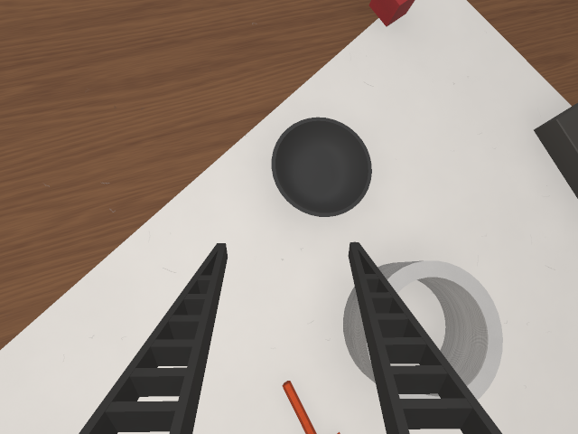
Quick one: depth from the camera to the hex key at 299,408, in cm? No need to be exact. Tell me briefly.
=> The camera is 25 centimetres from the hex key at 299,408.
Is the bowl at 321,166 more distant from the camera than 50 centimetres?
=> no
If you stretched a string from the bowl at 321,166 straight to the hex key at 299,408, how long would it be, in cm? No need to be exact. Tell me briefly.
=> It comes to 18 centimetres.
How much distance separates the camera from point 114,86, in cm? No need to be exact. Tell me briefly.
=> The depth is 27 centimetres.
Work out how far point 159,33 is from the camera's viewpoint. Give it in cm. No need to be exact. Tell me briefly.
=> I'd estimate 28 centimetres.
